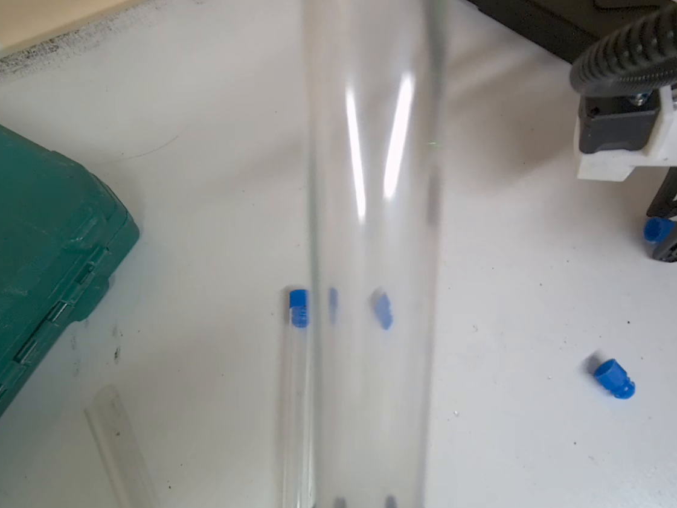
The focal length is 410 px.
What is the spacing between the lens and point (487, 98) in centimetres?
33.4

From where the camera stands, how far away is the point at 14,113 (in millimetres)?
342

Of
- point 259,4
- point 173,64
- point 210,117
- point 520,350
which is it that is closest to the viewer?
point 520,350

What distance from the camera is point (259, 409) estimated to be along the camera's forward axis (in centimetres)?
24.1

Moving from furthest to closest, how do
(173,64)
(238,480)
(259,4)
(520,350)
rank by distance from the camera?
(259,4) > (173,64) > (520,350) > (238,480)

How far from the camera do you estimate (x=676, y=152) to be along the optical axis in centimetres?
20.8

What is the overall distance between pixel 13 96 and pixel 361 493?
382 mm

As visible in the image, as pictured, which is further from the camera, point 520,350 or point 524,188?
point 524,188

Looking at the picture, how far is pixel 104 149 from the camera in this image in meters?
0.324

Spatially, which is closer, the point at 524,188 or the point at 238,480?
the point at 238,480

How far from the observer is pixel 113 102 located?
34.3cm

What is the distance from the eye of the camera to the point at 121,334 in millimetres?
264

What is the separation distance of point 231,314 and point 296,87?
0.185 m

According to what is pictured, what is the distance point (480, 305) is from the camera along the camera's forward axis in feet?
0.855

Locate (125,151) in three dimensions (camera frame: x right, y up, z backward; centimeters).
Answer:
(-15.8, 7.0, -32.3)

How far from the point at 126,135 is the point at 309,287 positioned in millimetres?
184

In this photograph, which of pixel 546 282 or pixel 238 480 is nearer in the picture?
pixel 238 480

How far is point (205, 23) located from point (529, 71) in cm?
28.1

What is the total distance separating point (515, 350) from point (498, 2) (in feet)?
0.932

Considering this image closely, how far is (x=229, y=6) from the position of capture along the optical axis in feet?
1.266

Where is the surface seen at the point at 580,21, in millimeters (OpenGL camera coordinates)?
(199, 177, -331)

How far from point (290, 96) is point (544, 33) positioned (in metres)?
0.221

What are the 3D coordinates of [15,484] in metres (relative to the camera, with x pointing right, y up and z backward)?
(-0.180, -0.122, -0.231)
